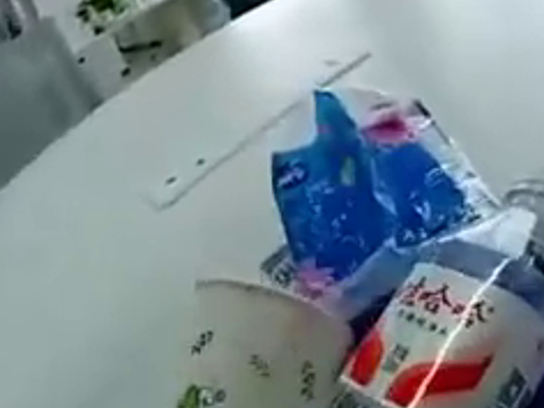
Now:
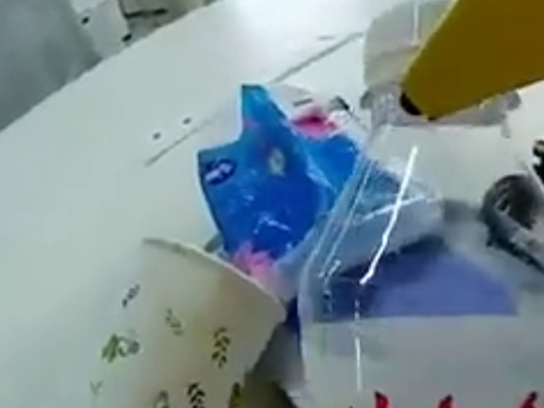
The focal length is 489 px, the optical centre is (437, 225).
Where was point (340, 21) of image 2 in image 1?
[345, 44]
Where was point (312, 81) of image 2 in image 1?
hidden
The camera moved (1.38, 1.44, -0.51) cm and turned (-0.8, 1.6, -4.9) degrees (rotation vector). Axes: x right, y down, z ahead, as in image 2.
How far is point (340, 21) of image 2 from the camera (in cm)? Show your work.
Same point in image 1: (345, 44)
Lens distortion: too large to triangulate
Depth ~ 58.2 cm
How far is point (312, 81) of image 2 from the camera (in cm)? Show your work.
Same point in image 1: hidden, so can't triangulate
Depth ~ 44.3 cm
